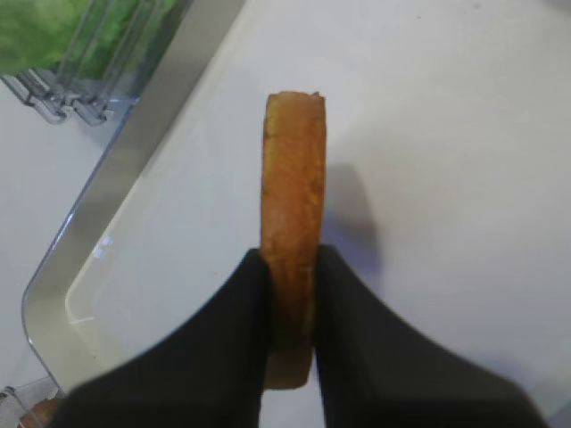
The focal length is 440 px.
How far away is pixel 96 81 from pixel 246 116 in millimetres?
73

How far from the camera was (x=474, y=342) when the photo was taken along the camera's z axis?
0.627ft

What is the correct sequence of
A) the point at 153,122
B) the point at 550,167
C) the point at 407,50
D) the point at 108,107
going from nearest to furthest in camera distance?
the point at 550,167
the point at 407,50
the point at 108,107
the point at 153,122

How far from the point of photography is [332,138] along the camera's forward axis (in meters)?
0.211

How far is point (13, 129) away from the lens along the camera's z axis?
317 mm

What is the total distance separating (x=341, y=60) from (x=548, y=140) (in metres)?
0.094

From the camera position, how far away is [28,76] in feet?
0.650

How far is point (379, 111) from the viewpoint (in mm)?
201

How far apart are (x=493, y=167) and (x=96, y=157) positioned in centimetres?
23.3

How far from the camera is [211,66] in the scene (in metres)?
0.238

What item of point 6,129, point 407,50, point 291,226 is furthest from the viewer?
point 6,129

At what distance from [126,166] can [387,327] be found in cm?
21.4

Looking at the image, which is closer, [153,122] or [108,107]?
[108,107]

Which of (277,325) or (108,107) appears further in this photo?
(108,107)

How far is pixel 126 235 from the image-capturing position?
10.84 inches

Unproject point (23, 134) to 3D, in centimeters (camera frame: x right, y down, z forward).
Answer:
(-18.7, -4.2, 31.3)

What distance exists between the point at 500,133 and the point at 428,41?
0.050 meters

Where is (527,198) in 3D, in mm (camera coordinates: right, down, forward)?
(97, 2, 178)

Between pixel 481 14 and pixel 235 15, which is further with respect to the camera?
pixel 235 15

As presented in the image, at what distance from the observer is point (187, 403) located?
5.1 cm

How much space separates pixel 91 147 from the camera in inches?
11.25

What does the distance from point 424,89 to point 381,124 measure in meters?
0.023

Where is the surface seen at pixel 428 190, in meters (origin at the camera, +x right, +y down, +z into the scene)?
(0.063, -0.002, 0.194)
